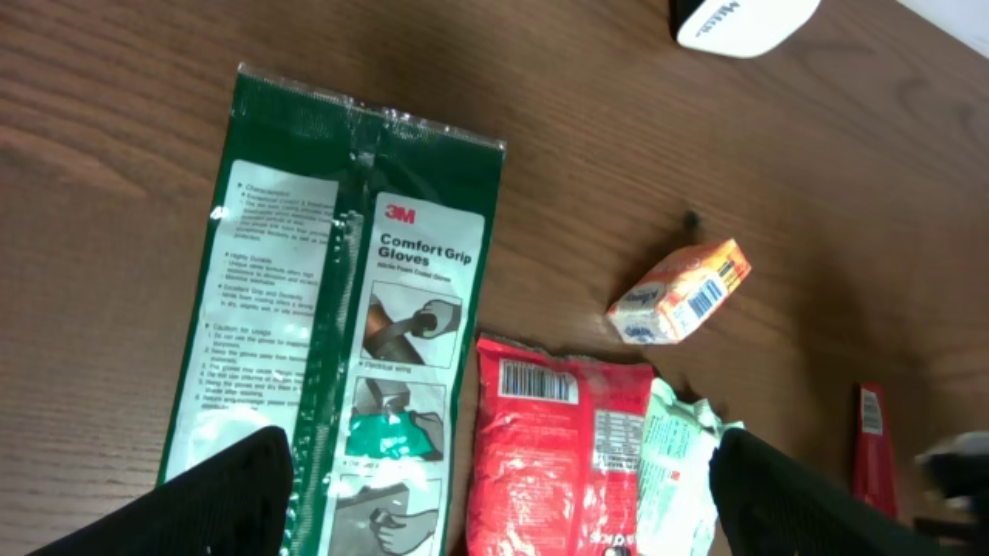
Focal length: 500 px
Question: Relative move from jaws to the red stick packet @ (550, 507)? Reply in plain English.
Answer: 28 mm to the right, 148 mm down and 110 mm forward, relative to the hand.

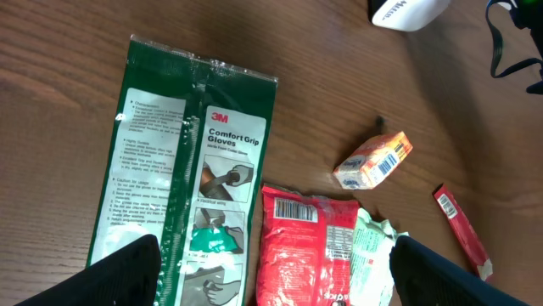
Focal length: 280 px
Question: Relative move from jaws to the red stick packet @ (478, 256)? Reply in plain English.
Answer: 283 mm to the right, 220 mm down and 206 mm forward, relative to the hand.

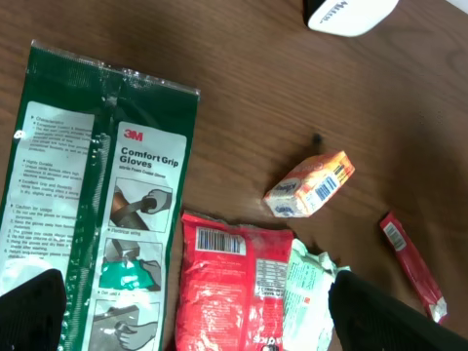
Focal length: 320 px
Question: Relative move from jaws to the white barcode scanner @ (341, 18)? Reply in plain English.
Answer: 160 mm to the right, 77 mm up and 314 mm forward, relative to the hand.

